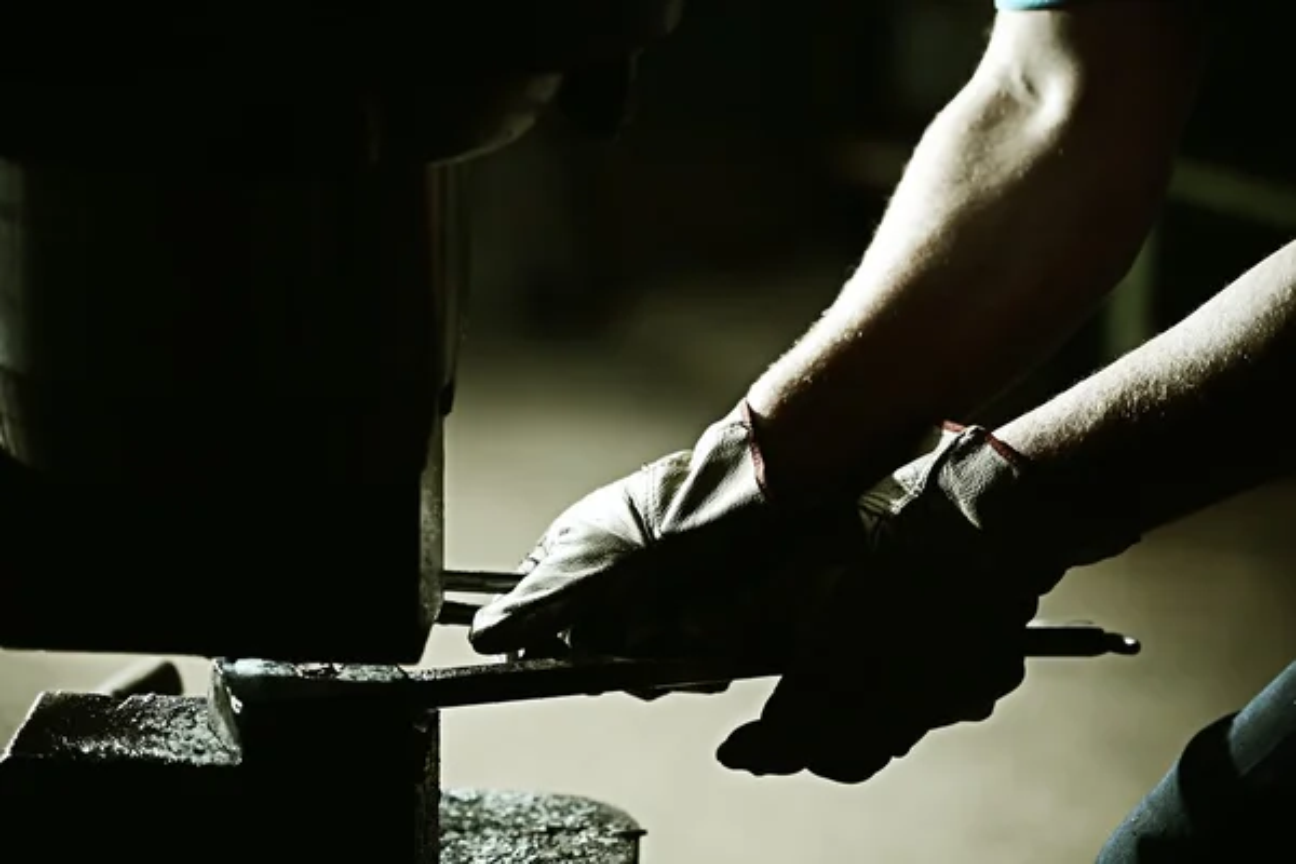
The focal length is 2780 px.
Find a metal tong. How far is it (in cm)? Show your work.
Location: (629, 668)
Edge pixels: (247, 668), (1135, 649)
Apparent size = sqrt((1135 - 247)**2 + (668 - 649)**2) = 888 px
Physical size ~ 51.0 cm
Depth = focal length * physical size / apparent size = 2780 * 51.0 / 888 = 159.7 cm
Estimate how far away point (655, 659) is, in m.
1.610
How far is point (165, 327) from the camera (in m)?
1.423
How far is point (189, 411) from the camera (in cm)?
144.4
